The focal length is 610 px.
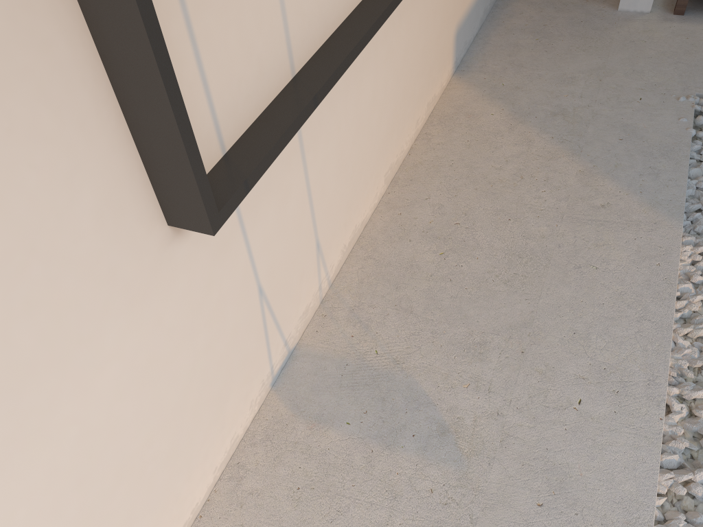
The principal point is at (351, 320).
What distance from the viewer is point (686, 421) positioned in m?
1.70

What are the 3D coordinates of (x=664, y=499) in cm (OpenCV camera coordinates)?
(79, 46, 154)

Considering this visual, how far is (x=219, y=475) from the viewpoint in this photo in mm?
1646

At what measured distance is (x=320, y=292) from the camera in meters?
2.02

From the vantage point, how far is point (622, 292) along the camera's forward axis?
1.96 metres

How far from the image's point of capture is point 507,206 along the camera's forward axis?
2285 mm

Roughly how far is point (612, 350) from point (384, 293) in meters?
0.73

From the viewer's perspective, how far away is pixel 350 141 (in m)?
1.94

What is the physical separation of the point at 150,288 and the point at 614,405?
1275 mm

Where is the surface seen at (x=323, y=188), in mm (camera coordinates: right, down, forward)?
(-84, -400, 1832)

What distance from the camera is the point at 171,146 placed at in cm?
101

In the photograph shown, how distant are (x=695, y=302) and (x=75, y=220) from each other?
6.08 feet

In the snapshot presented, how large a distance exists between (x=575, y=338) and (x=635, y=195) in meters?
0.76

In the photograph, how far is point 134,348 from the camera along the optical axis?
3.85 feet

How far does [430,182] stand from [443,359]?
0.88 meters

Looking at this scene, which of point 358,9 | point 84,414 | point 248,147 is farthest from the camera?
point 358,9

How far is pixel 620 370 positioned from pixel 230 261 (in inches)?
45.7

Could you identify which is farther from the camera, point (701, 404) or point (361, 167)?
point (361, 167)

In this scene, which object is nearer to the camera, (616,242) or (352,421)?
(352,421)

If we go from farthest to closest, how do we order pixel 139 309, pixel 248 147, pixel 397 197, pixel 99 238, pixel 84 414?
1. pixel 397 197
2. pixel 248 147
3. pixel 139 309
4. pixel 84 414
5. pixel 99 238

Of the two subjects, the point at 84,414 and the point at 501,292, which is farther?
the point at 501,292

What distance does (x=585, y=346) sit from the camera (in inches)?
72.3

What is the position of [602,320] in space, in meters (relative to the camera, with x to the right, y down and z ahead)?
(0.79, 0.00, 1.90)
